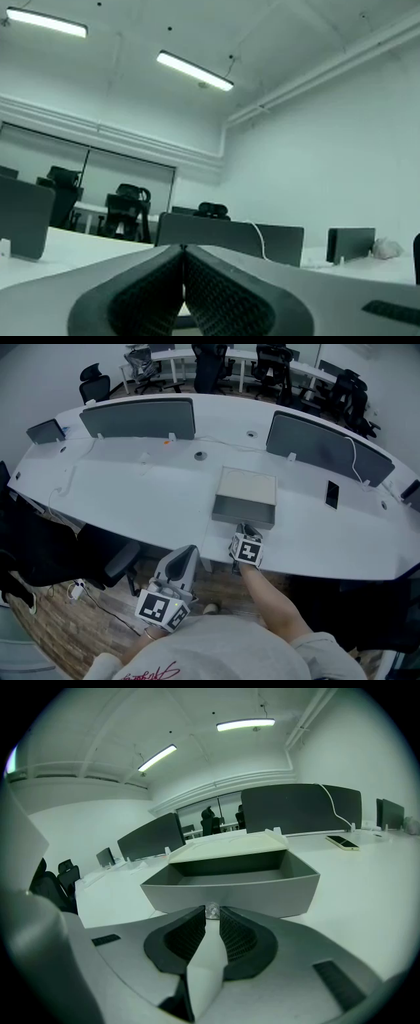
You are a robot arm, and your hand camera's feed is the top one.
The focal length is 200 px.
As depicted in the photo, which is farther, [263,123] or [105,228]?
[263,123]

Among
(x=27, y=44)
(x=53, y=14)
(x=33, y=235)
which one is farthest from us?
(x=27, y=44)

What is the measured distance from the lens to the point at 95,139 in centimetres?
311.7

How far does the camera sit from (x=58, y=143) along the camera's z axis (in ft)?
9.822

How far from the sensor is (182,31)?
8.219ft

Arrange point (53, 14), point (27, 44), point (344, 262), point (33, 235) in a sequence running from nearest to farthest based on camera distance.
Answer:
point (33, 235) < point (344, 262) < point (53, 14) < point (27, 44)

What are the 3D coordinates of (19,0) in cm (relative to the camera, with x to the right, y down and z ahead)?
(-277.1, -247.0, 158.1)

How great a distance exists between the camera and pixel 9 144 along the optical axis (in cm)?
252.5

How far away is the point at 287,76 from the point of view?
3.220m

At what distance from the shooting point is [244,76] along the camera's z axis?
10.887 ft

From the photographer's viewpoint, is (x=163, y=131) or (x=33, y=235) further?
(x=163, y=131)

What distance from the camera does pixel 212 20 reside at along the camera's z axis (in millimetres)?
2311

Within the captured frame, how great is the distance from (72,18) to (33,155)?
2419 millimetres

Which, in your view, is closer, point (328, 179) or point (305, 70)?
point (328, 179)

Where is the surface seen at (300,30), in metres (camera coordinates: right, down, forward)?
(1.281, -1.820, 2.289)

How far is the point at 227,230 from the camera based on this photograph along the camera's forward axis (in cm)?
81.6

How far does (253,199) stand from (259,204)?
15.3cm

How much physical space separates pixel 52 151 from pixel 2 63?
77.78 inches

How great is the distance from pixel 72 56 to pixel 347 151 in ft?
15.119

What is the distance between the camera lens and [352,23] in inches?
78.97

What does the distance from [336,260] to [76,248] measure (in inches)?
60.97

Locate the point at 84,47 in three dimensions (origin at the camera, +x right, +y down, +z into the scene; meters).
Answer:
(-2.086, -2.038, 2.645)

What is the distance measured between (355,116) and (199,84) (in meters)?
2.261
